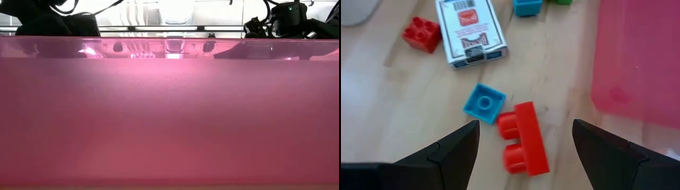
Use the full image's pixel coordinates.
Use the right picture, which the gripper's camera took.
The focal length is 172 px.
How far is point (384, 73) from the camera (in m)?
0.200
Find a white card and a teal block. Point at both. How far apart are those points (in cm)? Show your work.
White card: pixel (470, 32), depth ≈ 19.5 cm
Teal block: pixel (484, 102), depth ≈ 17.6 cm
Gap in the image plane ≈ 8.2 cm
Depth gap = 19.5 - 17.6 = 1.9 cm
Straight-line distance = √(gap in the image plane² + depth gap²) = √(8.2² + 1.9²) = 8.4 cm
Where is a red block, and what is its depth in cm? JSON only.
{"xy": [523, 140], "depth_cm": 15.0}
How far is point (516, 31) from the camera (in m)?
0.220
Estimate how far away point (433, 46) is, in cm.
20.4
